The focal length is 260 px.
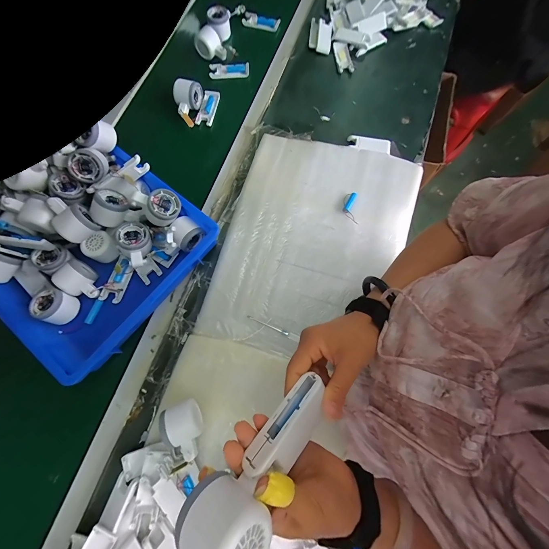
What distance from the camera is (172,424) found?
405mm

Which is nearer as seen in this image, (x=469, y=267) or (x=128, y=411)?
(x=469, y=267)

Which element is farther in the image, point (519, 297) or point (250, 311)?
point (250, 311)

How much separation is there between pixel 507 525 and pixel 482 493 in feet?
0.057

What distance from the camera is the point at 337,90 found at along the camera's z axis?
2.198 feet

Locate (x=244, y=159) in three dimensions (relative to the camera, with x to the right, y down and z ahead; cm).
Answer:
(-7.0, -26.9, 59.6)

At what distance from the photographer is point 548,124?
1416 mm

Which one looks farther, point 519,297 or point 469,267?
point 469,267

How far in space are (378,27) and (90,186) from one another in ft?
2.696

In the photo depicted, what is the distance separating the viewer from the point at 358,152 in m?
0.593

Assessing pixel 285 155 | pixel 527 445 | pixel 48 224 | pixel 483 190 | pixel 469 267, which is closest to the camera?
pixel 527 445

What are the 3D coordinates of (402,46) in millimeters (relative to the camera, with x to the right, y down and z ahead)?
(342, -613, 685)

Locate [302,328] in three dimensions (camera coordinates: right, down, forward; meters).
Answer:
(0.054, 0.105, 0.508)

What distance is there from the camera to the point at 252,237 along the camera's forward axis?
55.3 cm

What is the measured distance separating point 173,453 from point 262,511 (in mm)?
301

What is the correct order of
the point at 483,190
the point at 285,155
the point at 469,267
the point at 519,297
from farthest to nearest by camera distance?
the point at 285,155
the point at 483,190
the point at 469,267
the point at 519,297

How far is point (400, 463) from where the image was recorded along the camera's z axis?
0.247 m

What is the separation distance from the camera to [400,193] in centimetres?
57.2

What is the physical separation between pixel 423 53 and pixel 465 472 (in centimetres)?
88.0

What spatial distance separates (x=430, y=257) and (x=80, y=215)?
0.577 metres

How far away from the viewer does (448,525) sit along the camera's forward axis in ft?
0.665

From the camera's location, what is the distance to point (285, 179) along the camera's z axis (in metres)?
0.575

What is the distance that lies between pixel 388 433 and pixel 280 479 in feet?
0.396
